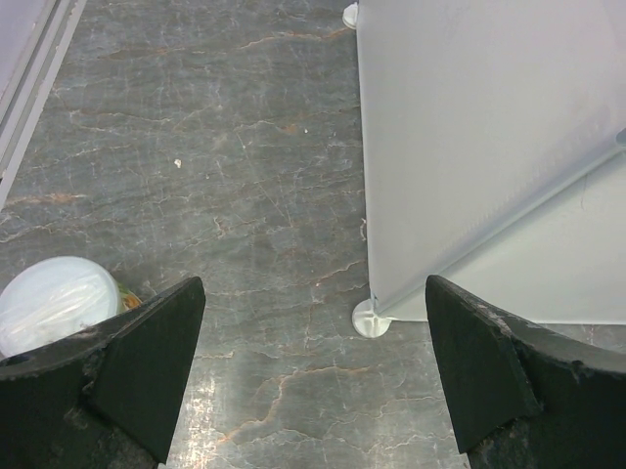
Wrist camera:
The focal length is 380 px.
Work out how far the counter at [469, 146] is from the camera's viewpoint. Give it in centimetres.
19.0
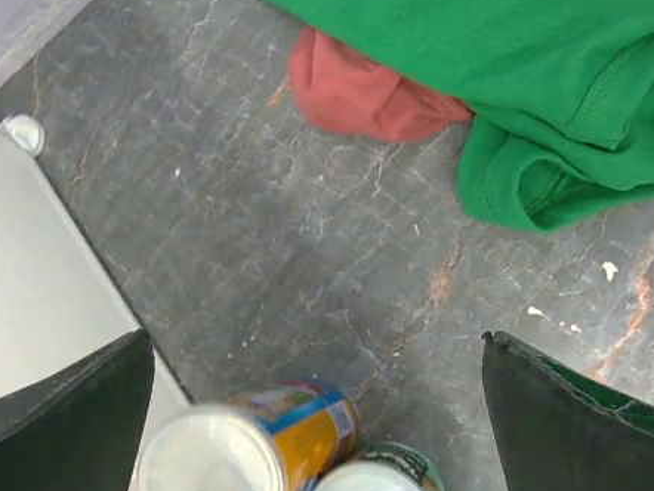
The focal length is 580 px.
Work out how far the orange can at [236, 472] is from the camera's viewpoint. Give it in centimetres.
22.9
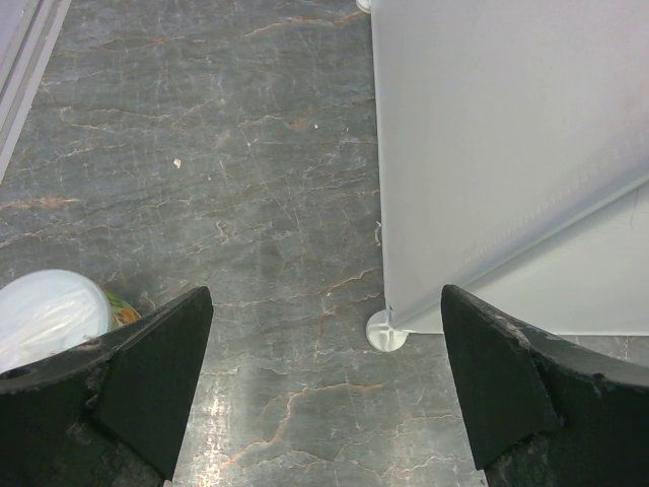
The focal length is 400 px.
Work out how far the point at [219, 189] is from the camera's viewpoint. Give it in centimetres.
37.9
